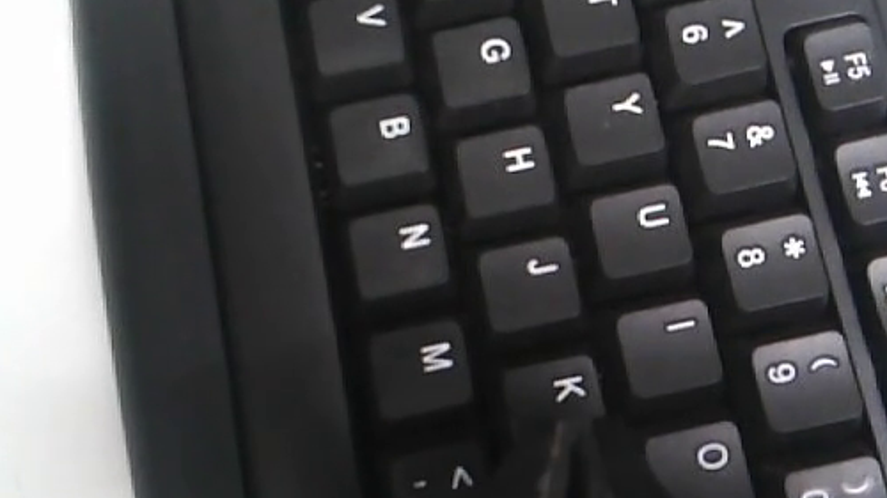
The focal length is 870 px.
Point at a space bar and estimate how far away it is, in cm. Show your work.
Location: (302, 474)
Opposite edges: (213, 239), (317, 224)
Size in the image = sqrt((317 - 213)^2 + (239 - 224)^2) = 105 px
Real size: about 1.7 cm
Depth = focal length * real size / size in the image = 870 * 1.7 / 105 = 14.1 cm
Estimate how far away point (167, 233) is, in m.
0.141
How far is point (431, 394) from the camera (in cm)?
13.2
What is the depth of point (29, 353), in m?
0.150
